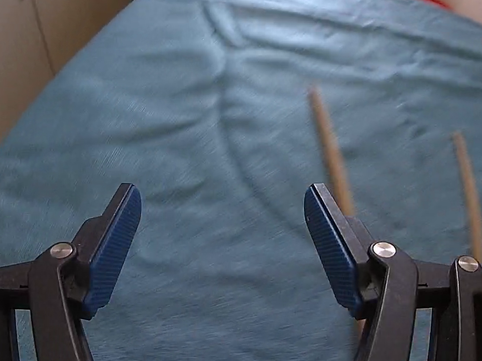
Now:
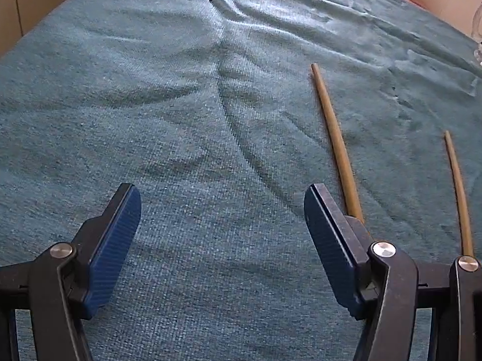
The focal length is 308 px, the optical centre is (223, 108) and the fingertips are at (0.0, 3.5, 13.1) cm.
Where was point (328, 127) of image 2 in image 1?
[325, 143]
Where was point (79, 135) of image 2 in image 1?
[94, 171]
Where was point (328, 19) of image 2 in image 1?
[332, 34]
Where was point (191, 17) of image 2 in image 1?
[194, 53]
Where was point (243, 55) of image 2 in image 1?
[244, 83]
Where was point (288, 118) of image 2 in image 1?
[285, 139]
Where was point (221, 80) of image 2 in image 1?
[221, 110]
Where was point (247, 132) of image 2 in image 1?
[245, 156]
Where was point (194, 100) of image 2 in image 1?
[195, 132]
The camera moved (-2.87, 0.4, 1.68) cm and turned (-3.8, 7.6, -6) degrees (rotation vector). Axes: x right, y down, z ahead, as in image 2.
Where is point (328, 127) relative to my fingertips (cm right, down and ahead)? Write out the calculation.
Match in image 1: (325, 143)
Lens distortion: small
Corrected for the turn = (325, 143) rotated by (3.8, -7.6, 6) degrees = (278, 130)
Shift in x = 278 - 328 = -50 px
Pixels from centre = 278 - 223 = 55 px
Depth = (focal length * move right - pixels from centre * move ahead) / shift = (308 * (-2.87) - 55 * 1.68) / (-50) = (-883.96 - 92.4) / (-50) = -976.36 / (-50) = 19.5 cm
Right of the camera ~ 7.0 cm
Down from the camera ~ 1.2 cm
Offset = (right, down, depth) - fingertips = (7.0, 1.2, 19.5) - (0.0, 3.5, 13.1) = (7.0, -2.3, 6.4) cm
Between the fingers? no
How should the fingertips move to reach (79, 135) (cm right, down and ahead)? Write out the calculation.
Match in image 1: (94, 171)
Lens distortion: significant, but it mostly cancels in the depth
Corrected for the turn = (94, 171) rotated by (3.8, -7.6, 6) degrees = (39, 137)
Shift in x = 39 - 79 = -40 px
Pixels from centre = 39 - 223 = -184 px
Depth = (focal length * move right - pixels from centre * move ahead) / shift = (308 * (-2.87) - (-184) * 1.68) / (-40) = (-883.96 - (-309.12)) / (-40) = -574.84 / (-40) = 14.4 cm
Right of the camera ~ -7.3 cm
Down from the camera ~ 1.4 cm
Offset = (right, down, depth) - fingertips = (-7.3, 1.4, 14.4) - (0.0, 3.5, 13.1) = (-7.3, -2.1, 1.3) cm
Between the fingers? no
